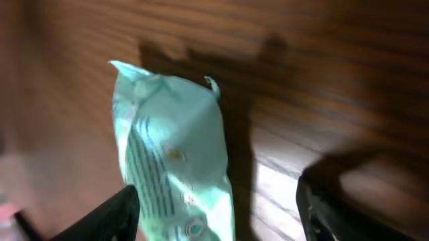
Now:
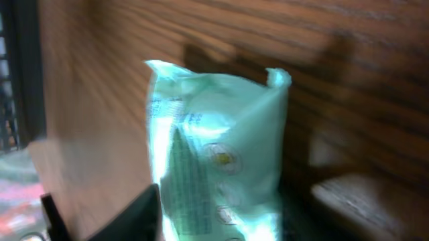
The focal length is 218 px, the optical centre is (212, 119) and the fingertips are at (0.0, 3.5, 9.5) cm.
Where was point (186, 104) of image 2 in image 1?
[137, 108]
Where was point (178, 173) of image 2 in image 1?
[138, 165]
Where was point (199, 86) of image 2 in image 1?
[151, 90]
